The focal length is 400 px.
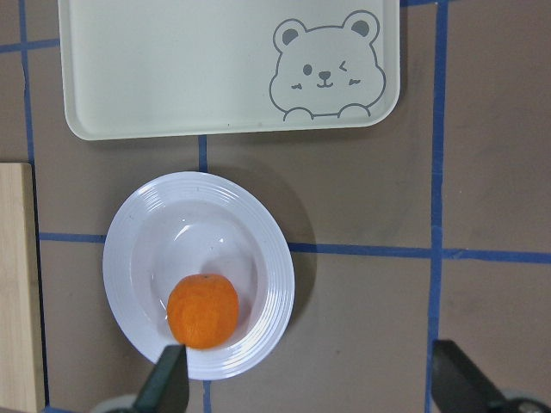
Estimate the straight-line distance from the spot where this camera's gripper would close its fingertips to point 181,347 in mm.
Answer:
50

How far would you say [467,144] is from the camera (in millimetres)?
371

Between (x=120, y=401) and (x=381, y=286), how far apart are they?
361 mm

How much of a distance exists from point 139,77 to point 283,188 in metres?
0.209

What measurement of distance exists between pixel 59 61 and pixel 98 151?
0.121 meters

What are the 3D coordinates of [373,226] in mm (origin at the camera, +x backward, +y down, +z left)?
(-401, 20, -96)

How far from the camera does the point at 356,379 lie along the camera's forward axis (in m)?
0.420

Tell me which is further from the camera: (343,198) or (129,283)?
(129,283)

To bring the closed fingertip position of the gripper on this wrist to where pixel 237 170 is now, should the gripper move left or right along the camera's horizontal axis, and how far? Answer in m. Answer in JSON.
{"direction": "left", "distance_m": 0.055}

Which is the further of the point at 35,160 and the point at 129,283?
the point at 35,160

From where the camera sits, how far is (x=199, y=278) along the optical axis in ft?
1.352

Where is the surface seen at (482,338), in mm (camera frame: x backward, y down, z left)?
(-382, 126, -196)

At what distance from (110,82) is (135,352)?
32.7 cm

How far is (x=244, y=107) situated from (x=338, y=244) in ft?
0.573

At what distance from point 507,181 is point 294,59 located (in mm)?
234

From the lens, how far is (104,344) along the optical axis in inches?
19.92

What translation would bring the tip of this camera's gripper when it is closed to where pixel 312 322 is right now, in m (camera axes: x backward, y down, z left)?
(-0.268, 0.066, -0.026)

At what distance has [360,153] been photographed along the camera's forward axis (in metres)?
0.398

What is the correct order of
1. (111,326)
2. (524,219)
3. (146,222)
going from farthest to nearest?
(111,326)
(146,222)
(524,219)

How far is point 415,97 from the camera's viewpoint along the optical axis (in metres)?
0.379

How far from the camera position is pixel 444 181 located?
37.9 centimetres

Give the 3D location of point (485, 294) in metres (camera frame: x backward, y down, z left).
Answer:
(-0.378, 0.084, -0.197)

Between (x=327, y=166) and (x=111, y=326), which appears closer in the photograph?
(x=327, y=166)

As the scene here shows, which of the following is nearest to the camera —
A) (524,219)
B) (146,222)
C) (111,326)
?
(524,219)

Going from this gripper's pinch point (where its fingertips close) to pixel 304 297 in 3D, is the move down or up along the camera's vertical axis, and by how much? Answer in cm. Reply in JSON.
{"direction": "down", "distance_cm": 3.9}

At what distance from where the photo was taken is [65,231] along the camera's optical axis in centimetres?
50.6

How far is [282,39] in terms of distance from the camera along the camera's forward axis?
406mm
